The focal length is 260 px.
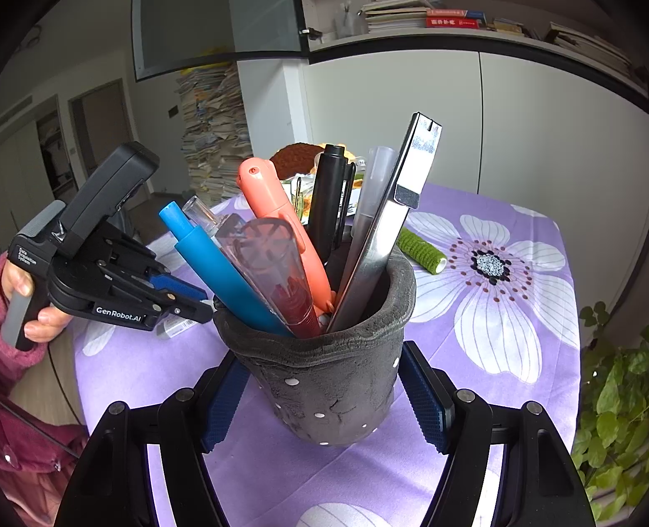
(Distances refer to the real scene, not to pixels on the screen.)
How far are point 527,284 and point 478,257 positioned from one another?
0.064 m

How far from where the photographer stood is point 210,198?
1.501 metres

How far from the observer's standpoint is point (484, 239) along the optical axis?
0.271m

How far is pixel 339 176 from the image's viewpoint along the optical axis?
0.090 m

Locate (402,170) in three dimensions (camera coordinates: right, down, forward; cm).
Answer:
(2.7, -3.2, 8.1)

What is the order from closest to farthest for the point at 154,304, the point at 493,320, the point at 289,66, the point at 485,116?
the point at 154,304, the point at 493,320, the point at 485,116, the point at 289,66

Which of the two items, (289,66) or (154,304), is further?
(289,66)

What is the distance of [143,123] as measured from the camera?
92.65 inches

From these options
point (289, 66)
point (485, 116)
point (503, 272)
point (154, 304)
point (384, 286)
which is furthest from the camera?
point (289, 66)

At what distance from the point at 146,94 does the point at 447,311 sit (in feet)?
11.558

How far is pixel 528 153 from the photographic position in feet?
1.367

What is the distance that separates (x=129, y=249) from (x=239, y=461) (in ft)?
0.634

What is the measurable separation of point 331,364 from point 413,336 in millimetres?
132

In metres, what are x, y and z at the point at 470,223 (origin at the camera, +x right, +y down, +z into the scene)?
(0.198, -0.057, 0.308)

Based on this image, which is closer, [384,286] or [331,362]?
[331,362]

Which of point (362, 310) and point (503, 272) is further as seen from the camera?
point (503, 272)

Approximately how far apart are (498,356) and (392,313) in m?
0.144

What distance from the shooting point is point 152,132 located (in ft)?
7.520

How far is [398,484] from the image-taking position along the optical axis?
0.305 feet

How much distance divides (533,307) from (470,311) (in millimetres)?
71

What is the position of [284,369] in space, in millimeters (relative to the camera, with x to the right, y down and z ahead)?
(-11, 30, 67)

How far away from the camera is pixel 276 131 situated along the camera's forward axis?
777 mm

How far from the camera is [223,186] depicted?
1.333 meters
